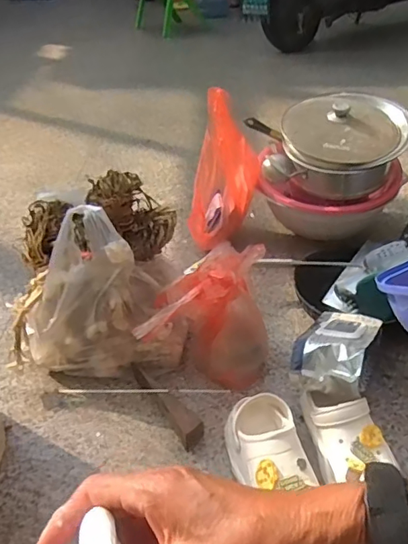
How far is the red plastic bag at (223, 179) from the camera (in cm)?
121.7
